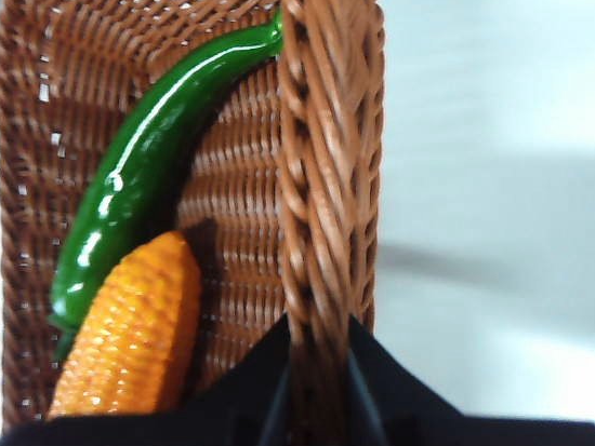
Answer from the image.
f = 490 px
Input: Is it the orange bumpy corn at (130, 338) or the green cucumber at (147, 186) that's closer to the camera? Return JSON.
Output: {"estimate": "orange bumpy corn"}
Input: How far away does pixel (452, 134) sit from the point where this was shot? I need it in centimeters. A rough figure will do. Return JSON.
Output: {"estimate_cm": 22}
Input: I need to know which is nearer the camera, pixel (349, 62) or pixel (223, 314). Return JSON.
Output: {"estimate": "pixel (349, 62)"}
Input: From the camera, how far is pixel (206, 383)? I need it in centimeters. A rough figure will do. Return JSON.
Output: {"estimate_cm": 21}
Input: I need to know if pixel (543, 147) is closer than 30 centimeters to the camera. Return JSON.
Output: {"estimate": true}
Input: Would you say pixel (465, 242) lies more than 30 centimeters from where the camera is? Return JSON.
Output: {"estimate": false}
